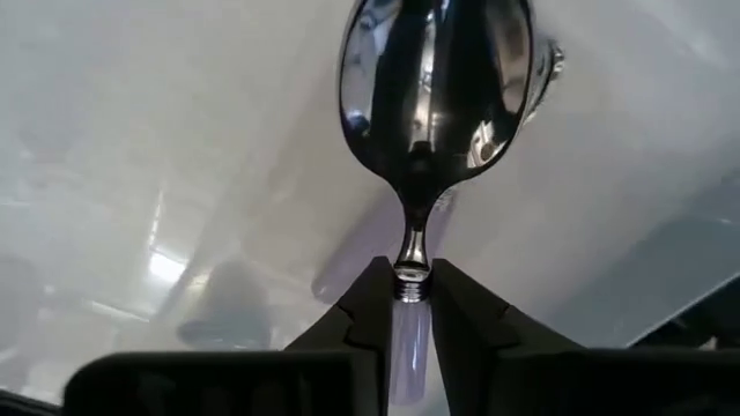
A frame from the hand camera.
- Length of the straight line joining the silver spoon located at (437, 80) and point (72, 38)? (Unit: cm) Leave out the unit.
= 15.9
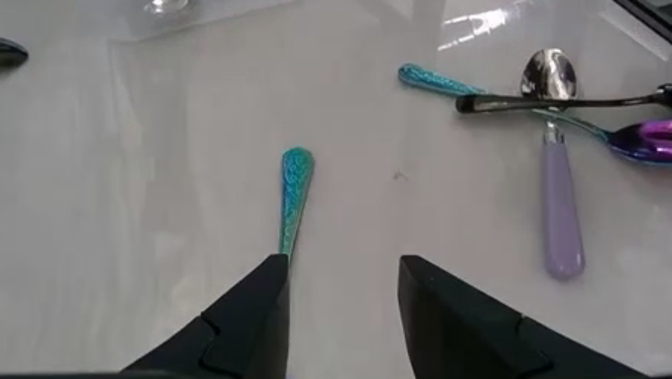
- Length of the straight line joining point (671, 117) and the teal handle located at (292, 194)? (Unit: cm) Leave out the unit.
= 25.4
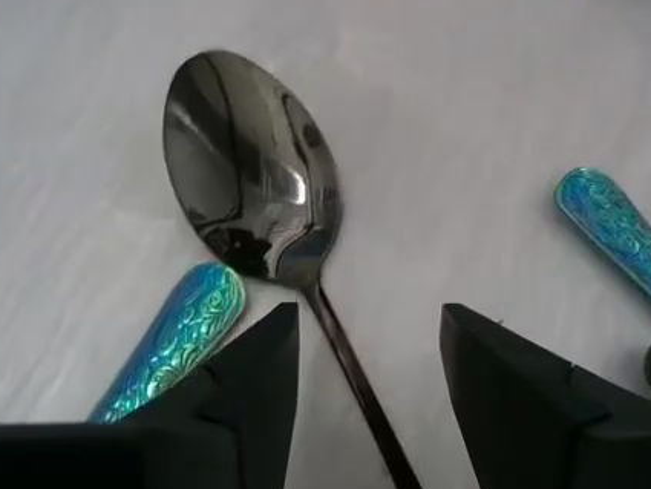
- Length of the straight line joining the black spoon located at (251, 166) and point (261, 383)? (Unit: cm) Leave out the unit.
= 8.6
